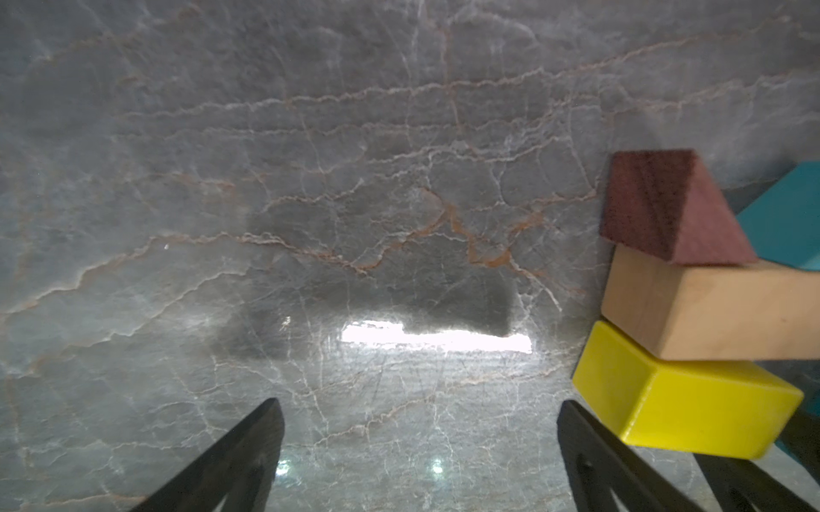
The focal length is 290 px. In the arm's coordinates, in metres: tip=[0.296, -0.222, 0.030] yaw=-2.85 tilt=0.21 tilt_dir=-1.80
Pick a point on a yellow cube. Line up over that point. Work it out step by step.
Yellow cube: at (713, 408)
Going straight down, the gripper lands at: (411, 370)
Error right in the image ≈ 0.096 m
Error up in the image ≈ 0.004 m
Image right, in the arm's axes = (cos(yaw), sin(yaw)) = (cos(-2.85), sin(-2.85)) = (-0.958, -0.287)
Image up, in the arm's axes = (-sin(yaw), cos(yaw)) = (0.287, -0.958)
Move = error right × image right + error up × image up = 0.096 × (-0.958, -0.287) + 0.004 × (0.287, -0.958) = (-0.091, -0.031) m
New position = tip + move = (0.296, -0.222) + (-0.091, -0.031) = (0.205, -0.253) m
Distance to move = √((-0.091)² + (-0.031)²) = 0.096 m
Lined up already (within 0.02 m)? 0.096 ≥ 0.02, so no
